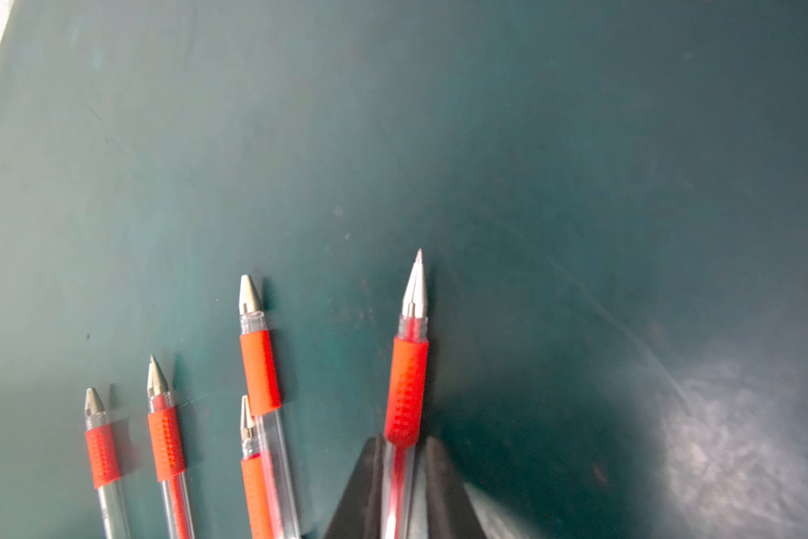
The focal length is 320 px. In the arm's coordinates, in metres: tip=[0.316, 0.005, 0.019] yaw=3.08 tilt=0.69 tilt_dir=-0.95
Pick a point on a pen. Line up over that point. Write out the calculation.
Pen: at (407, 388)
Going straight down, the gripper lands at: (411, 447)
Error right in the picture ≈ 0.003 m
Error up in the picture ≈ 0.019 m
Picture right, in the arm's axes = (cos(yaw), sin(yaw)) = (cos(3.08), sin(3.08)) = (-0.998, 0.062)
Picture up, in the arm's axes = (-sin(yaw), cos(yaw)) = (-0.062, -0.998)
Move = error right * picture right + error up * picture up = 0.003 * (-0.998, 0.062) + 0.019 * (-0.062, -0.998) = (-0.004, -0.019) m
Target = tip + move = (0.316, 0.005) + (-0.004, -0.019) = (0.312, -0.014) m
Distance to move = sqrt((-0.004)^2 + (-0.019)^2) = 0.019 m
Lined up to begin with (within 0.02 m)? 0.019 < 0.02, so yes
